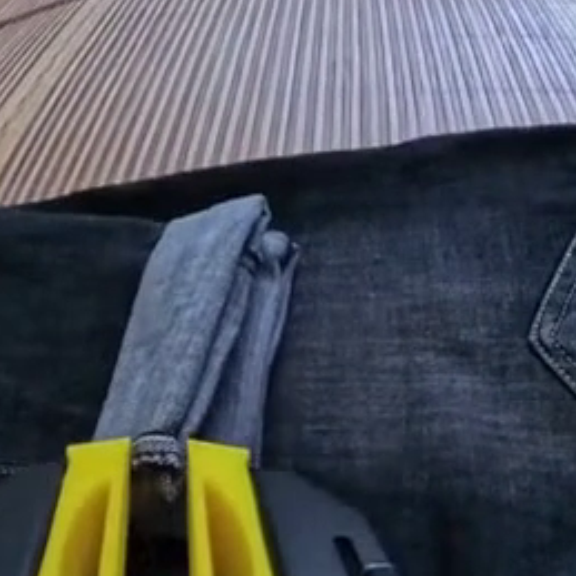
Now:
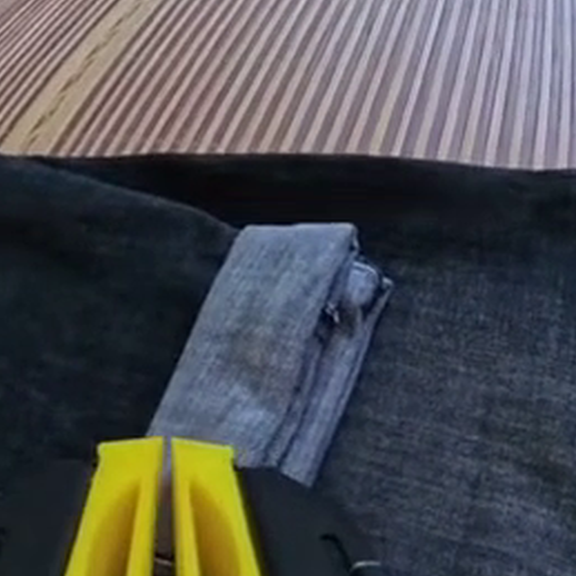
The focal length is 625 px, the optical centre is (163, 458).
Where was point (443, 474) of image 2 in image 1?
[378, 372]
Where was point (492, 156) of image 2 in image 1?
[358, 144]
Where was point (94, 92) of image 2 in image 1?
[12, 157]
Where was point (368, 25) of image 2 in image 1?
[239, 69]
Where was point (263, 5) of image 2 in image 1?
[147, 68]
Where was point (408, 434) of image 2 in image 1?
[338, 348]
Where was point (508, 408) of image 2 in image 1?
[414, 310]
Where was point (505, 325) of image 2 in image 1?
[397, 254]
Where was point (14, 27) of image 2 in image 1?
out of view
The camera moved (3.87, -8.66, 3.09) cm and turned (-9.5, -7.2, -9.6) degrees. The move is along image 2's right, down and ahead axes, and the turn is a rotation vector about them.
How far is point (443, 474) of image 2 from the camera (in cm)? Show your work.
Match in image 1: (378, 372)
Lens distortion: too large to triangulate
Depth ≈ 27.8 cm
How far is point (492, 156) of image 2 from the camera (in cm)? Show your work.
Match in image 1: (358, 144)
Lens distortion: too large to triangulate
Depth ≈ 34.6 cm
